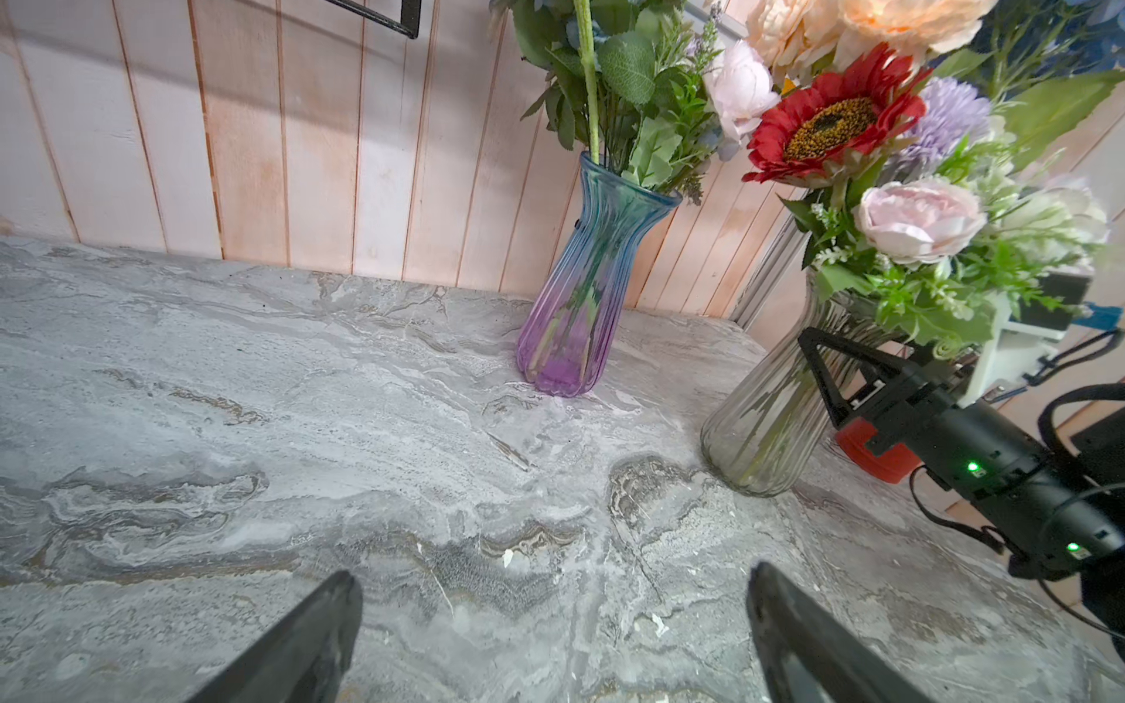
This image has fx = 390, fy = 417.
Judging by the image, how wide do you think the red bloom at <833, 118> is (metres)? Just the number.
0.060
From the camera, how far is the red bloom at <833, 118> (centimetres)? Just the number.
23.5
